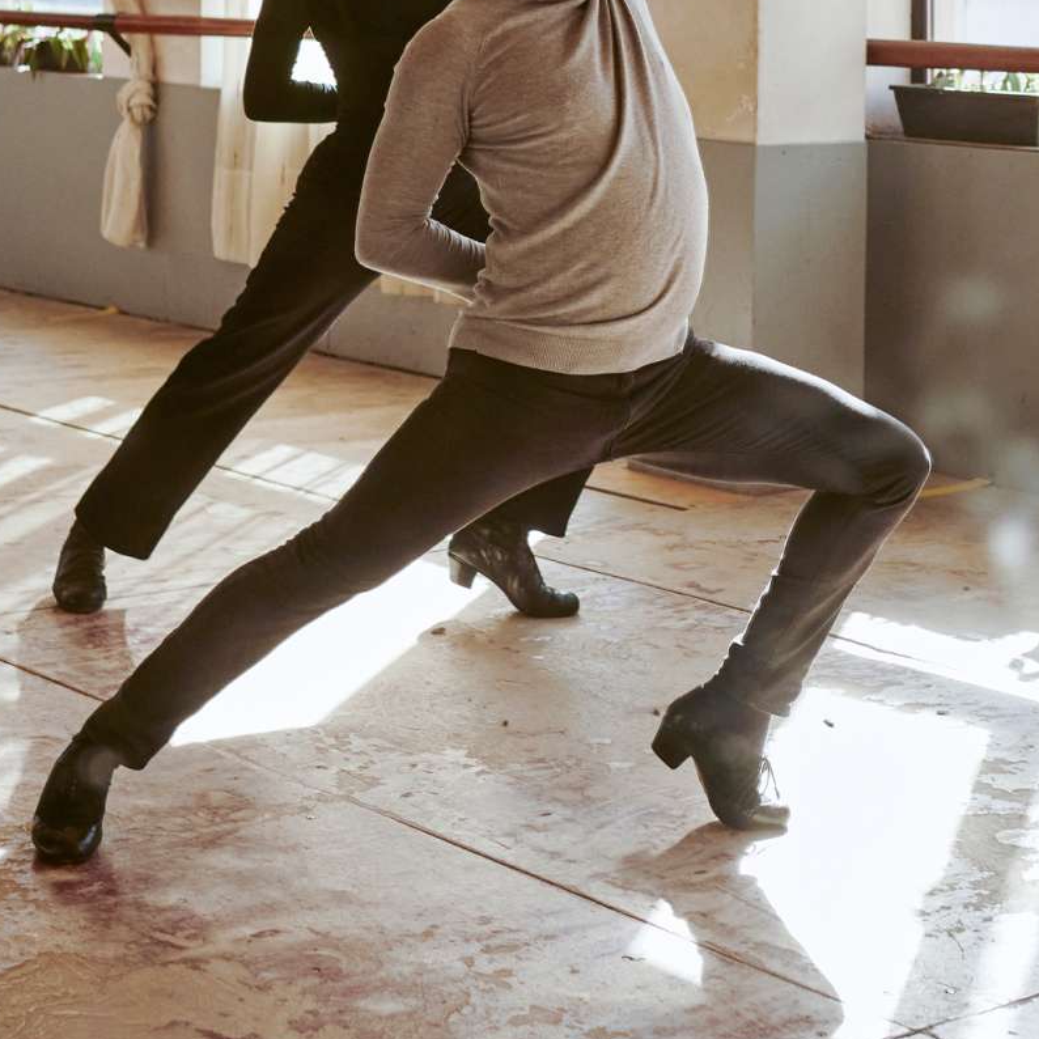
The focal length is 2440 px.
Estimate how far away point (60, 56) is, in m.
8.695
